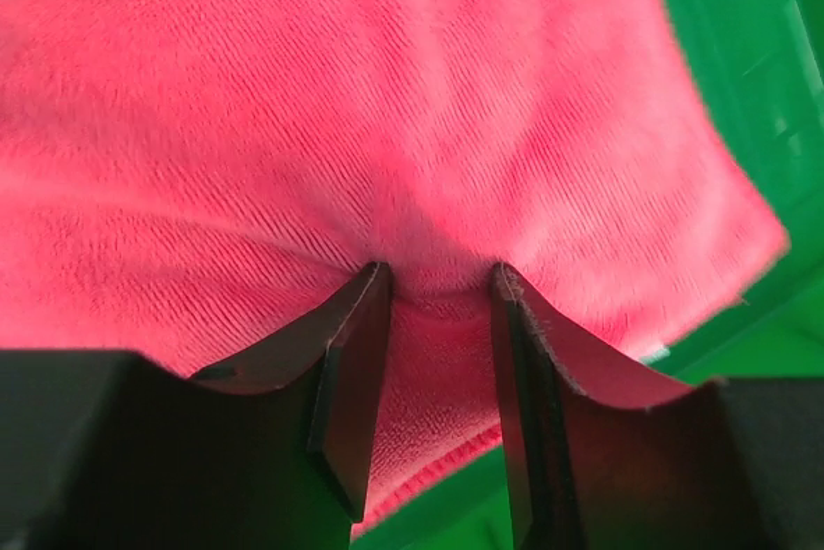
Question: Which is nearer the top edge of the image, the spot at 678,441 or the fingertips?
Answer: The fingertips are closer to the top edge than the spot at 678,441.

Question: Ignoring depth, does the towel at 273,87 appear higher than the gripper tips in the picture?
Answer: Yes.

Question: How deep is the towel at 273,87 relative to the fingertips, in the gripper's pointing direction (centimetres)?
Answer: Something like 2.7 centimetres.

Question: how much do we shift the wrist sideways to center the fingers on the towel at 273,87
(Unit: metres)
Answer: Close to 0.040 metres left.

